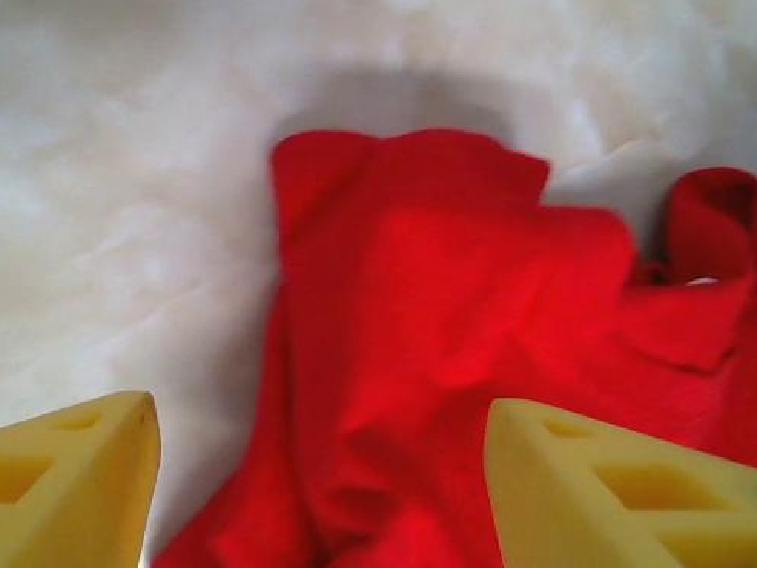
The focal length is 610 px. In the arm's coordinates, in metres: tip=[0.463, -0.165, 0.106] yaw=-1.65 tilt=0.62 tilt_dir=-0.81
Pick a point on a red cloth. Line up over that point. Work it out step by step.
Red cloth: at (452, 307)
Spot straight below the gripper: (188, 320)
Offset right in the picture ≈ 0.057 m
Offset up in the picture ≈ 0.008 m
Picture right, in the arm's axes = (cos(yaw), sin(yaw)) = (cos(-1.65), sin(-1.65)) = (-0.079, -0.997)
Picture up, in the arm's axes = (-sin(yaw), cos(yaw)) = (0.997, -0.079)
Move = offset right × picture right + offset up × picture up = 0.057 × (-0.079, -0.997) + 0.008 × (0.997, -0.079) = (0.003, -0.057) m
Target = tip + move = (0.463, -0.165) + (0.003, -0.057) = (0.466, -0.222) m
Distance to move = √(0.003² + (-0.057)²) = 0.057 m
Lined up to begin with (within 0.02 m)? 0.057 ≥ 0.02, so no
